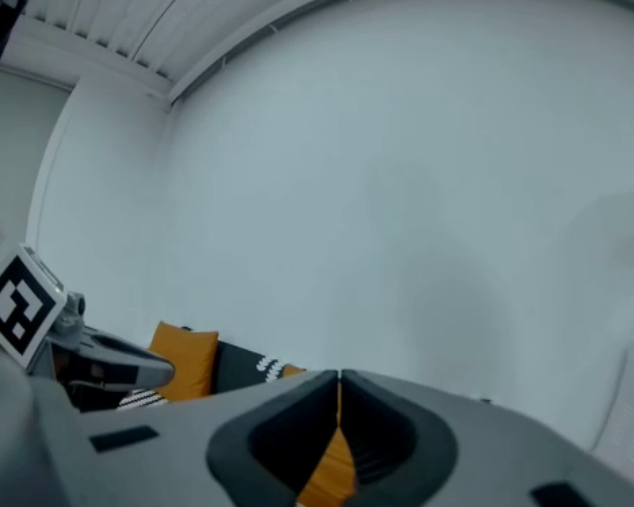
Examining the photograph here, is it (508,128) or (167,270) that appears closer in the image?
(508,128)

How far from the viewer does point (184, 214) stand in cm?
127.6

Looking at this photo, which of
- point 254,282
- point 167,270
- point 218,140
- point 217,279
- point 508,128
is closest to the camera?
point 508,128

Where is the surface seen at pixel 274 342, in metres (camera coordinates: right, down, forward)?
(-0.177, 0.354, 0.779)

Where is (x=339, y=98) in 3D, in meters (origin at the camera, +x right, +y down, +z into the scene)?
(0.075, -0.636, 0.726)

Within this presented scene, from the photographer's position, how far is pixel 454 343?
0.453 meters

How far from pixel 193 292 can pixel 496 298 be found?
141.5 centimetres

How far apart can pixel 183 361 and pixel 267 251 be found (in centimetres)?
66.3

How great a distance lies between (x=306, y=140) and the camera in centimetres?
78.4

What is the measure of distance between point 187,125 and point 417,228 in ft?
6.653

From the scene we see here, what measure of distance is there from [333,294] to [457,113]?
72.3 centimetres

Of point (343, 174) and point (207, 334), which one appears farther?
point (207, 334)

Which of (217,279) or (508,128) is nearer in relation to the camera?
(508,128)

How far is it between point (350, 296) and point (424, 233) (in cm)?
29.6

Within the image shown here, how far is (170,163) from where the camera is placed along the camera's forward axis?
1.606 metres

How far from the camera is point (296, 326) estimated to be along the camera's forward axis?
73.0 centimetres

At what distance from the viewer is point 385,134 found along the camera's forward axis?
2.014 ft

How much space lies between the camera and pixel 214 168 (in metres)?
1.129

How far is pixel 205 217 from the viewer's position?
1118 mm

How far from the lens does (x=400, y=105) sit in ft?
1.944

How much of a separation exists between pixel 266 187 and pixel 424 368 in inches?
35.38

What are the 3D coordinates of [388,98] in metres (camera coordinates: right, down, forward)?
(0.241, -0.570, 0.618)

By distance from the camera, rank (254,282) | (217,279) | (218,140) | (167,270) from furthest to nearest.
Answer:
(167,270) > (218,140) > (217,279) > (254,282)
